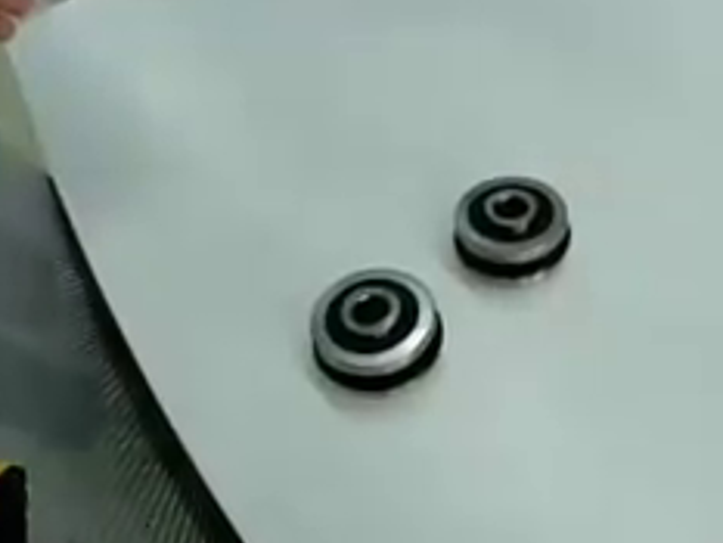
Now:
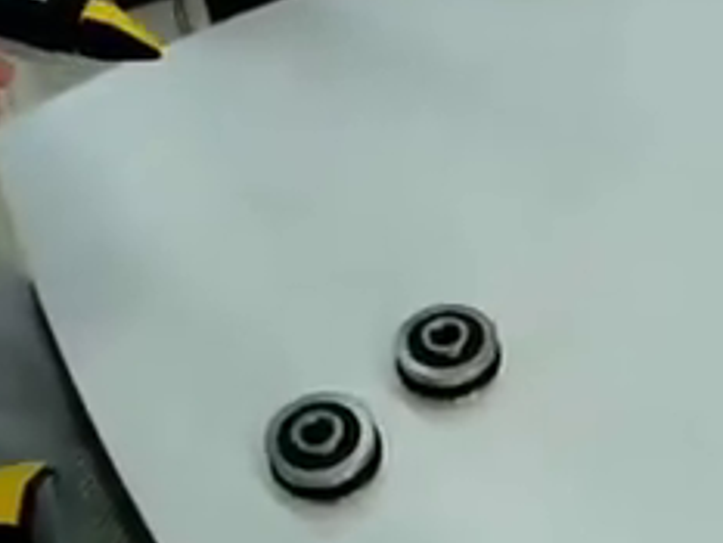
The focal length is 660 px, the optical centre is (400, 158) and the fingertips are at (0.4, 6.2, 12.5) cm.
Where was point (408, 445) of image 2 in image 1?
[468, 329]
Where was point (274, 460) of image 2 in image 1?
[320, 345]
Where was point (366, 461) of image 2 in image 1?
[425, 346]
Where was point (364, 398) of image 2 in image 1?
[421, 275]
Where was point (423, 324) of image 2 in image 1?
[485, 196]
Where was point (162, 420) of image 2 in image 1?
[192, 311]
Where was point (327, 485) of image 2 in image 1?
[380, 373]
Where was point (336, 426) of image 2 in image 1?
[391, 305]
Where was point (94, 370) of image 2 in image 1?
[117, 264]
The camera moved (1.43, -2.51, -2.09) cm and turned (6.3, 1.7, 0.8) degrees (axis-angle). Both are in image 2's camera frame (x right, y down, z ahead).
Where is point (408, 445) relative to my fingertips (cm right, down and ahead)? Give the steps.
In image 1: (468, 329)
Lens distortion: significant, but it mostly cancels in the depth
With the camera's turn undone = (468, 329) rotated by (-6.3, -1.7, -0.8) degrees = (453, 408)
Parallax in x = 453 - 408 = 45 px
Pixels from centre = 453 - 400 = 53 px
Depth = (focal length * move right - pixels from centre * move ahead) / parallax = (660 * 1.43 - 53 * (-2.09)) / 45 = (943.8 - (-110.77)) / 45 = 1054.57 / 45 = 23.4 cm
Right of the camera ≈ 0.3 cm
Down from the camera ≈ 10.9 cm
From the fingertips = (right, down, depth) - fingertips = (0.3, 10.9, 23.4) - (0.4, 6.2, 12.5) = (-0.1, 4.7, 10.9) cm
Between the fingers? no
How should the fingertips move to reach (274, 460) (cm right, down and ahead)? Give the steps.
In image 1: (320, 345)
Lens distortion: too large to triangulate
Depth by eye ≈ 22.0 cm
Right of the camera ≈ -4.6 cm
Down from the camera ≈ 11.0 cm
From the fingertips = (right, down, depth) - fingertips = (-4.6, 11.0, 22.0) - (0.4, 6.2, 12.5) = (-5.0, 4.8, 9.5) cm
Between the fingers? no
